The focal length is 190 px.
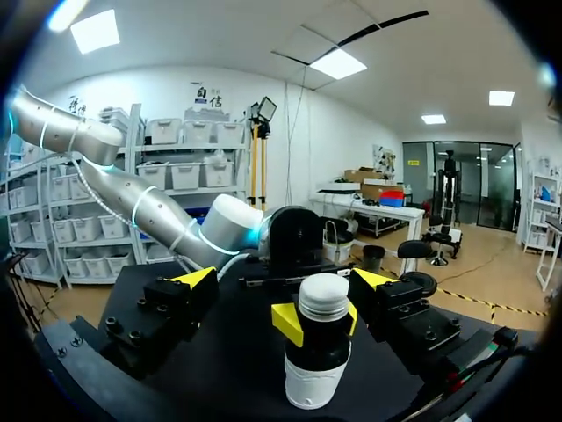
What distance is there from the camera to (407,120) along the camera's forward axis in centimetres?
313.1

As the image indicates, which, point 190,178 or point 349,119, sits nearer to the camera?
point 190,178

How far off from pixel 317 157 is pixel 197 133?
70.84 inches

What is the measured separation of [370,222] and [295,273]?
3.05m

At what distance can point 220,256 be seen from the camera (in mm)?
328

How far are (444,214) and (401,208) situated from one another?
1198 mm

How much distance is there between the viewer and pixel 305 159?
8.486ft

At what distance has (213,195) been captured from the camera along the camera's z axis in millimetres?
2004

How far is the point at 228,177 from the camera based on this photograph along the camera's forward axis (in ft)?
5.33

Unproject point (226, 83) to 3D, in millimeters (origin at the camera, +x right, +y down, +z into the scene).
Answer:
(-741, -1563, 1811)

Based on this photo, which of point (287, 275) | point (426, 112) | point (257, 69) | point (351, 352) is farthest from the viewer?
point (426, 112)

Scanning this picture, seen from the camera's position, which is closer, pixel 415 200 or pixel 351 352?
pixel 351 352

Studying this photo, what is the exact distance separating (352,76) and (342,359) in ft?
9.32

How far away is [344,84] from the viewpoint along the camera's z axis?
2.22 metres

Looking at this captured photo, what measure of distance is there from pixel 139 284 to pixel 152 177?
4.032ft

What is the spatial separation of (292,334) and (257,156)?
2.19 m

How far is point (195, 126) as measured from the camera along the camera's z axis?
1416 millimetres

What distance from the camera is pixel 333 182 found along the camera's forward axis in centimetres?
226.0

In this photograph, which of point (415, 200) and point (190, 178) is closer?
point (190, 178)

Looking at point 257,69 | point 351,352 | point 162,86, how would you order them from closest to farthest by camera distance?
point 351,352 < point 162,86 < point 257,69

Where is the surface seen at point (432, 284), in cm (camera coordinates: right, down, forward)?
(99.2, 50.0, 88.6)

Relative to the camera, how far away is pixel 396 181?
4.22 meters

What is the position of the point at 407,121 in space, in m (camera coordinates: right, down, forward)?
(2.741, -2.012, 3.183)
